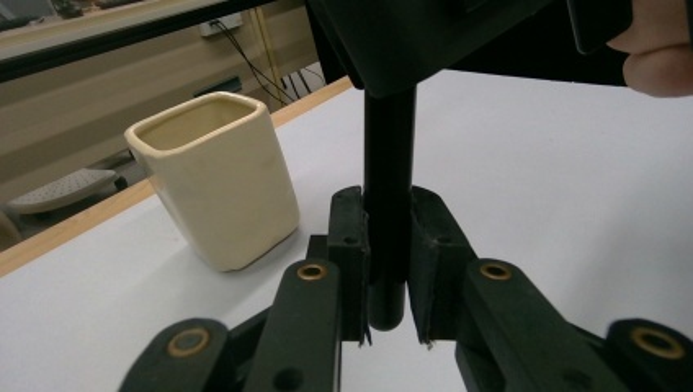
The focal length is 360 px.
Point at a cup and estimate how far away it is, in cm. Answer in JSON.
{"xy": [205, 149], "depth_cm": 20.9}
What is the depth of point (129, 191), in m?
0.442
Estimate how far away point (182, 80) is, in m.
1.334
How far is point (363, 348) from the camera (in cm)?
20.2
